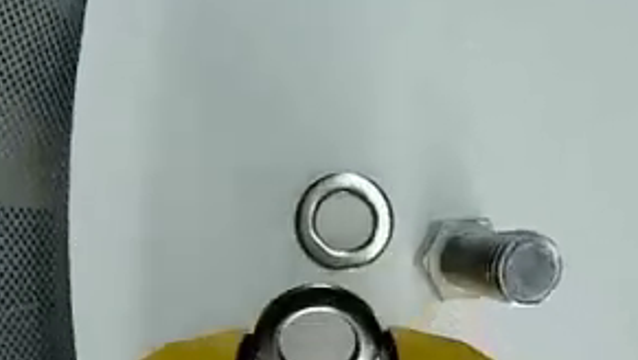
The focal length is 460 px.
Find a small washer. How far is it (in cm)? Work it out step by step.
Location: (354, 185)
Opposite edges: (344, 172), (344, 268)
Apparent span = 268 − 172 = 96 px
True span ≈ 3.6 cm
Distance = focal length × true span / apparent span = 460 × 3.6 / 96 = 17.2 cm
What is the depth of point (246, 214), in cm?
17.4
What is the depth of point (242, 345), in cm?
9.9
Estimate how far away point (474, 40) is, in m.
0.181
